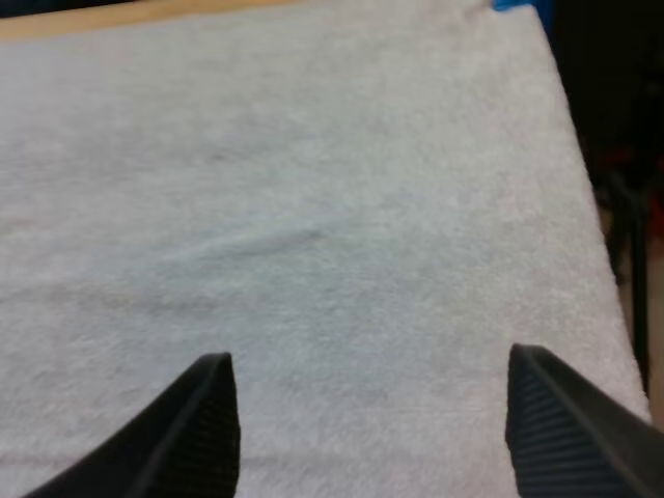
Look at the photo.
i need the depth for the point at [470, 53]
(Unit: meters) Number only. 0.557
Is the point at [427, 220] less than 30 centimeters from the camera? no
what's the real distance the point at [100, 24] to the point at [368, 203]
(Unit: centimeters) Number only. 36.3
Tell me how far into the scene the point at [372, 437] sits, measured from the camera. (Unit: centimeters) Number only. 38.7
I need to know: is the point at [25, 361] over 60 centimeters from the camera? no
